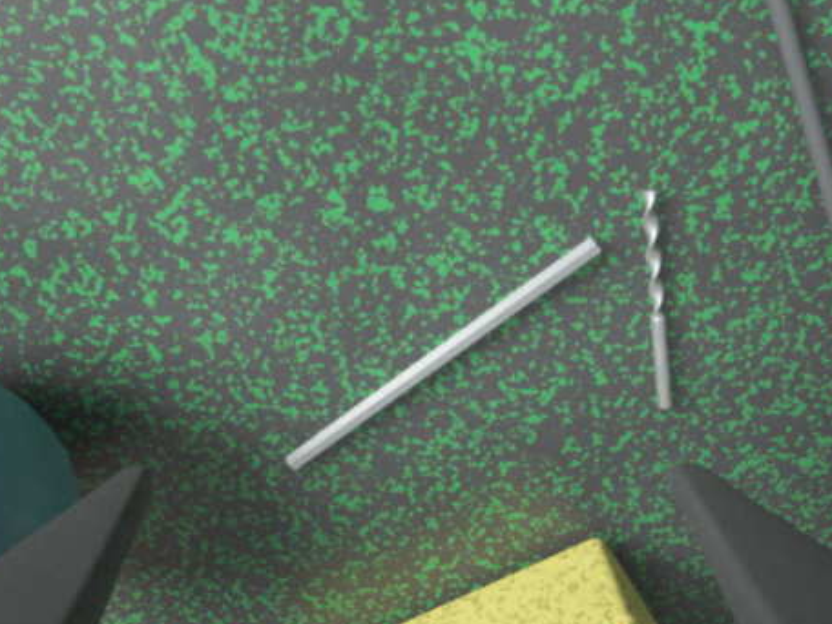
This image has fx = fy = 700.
Getting the fingertips onto the drill bit at (657, 298) requires moving 5.2 centimetres to the right, 0.3 centimetres up and 4.8 centimetres forward.
Getting the fingertips onto the spot at (422, 575) requires moving 0.5 centimetres to the right, 7.5 centimetres down and 4.8 centimetres forward.
Getting the fingertips onto the spot at (86, 134) requires moving 5.9 centimetres to the left, 3.8 centimetres up and 4.9 centimetres forward.
The left/right gap between the gripper fingers and the driver bit at (446, 351) measures 0.9 centimetres to the right.
The spot at (654, 349) lies roughly 7.3 centimetres from the fingertips.
